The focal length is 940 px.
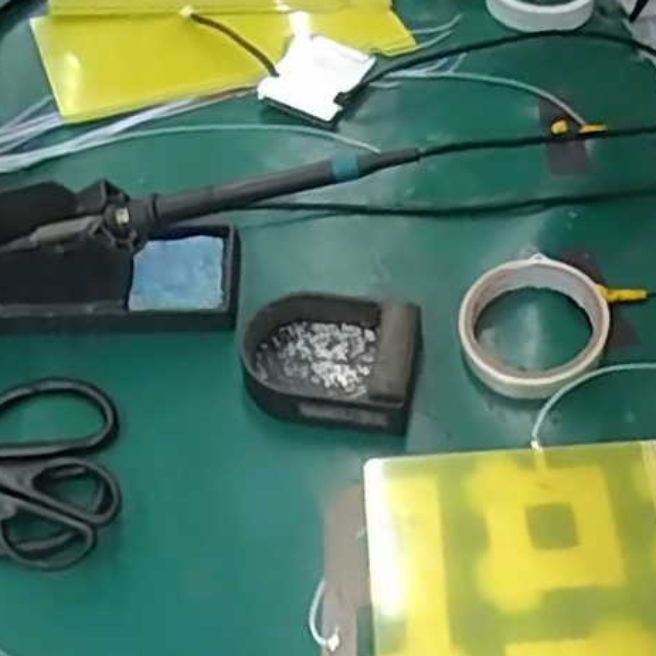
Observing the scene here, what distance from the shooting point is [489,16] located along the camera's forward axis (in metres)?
0.762

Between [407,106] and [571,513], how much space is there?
432 millimetres

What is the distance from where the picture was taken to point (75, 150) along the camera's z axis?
691mm

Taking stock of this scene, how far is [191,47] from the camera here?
0.803 metres

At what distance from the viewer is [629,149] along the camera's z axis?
0.663 meters

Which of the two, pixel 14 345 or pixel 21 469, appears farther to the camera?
pixel 14 345

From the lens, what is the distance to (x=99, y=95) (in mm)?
794

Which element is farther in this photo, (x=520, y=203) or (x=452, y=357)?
(x=520, y=203)

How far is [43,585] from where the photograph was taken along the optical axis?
19.75 inches

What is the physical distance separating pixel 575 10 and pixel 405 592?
0.576 m

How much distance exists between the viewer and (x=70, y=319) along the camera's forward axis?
58.6cm

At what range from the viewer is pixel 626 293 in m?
0.592

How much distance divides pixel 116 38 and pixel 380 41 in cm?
21.4

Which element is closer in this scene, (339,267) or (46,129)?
(339,267)

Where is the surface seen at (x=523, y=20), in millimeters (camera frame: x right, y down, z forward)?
(161, -253, 757)

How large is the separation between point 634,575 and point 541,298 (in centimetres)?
27.1

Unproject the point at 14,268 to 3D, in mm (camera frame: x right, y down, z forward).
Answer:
(-179, -35, 580)

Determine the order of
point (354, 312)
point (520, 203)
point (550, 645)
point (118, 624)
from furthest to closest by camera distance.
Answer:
point (520, 203) > point (354, 312) > point (118, 624) > point (550, 645)

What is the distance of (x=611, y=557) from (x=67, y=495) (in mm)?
298

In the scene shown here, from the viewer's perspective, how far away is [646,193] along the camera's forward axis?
2.092 feet

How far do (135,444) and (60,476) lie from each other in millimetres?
42

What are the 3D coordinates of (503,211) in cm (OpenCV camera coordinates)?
(12.1, -8.0, 63.7)

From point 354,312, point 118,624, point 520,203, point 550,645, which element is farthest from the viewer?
point 520,203
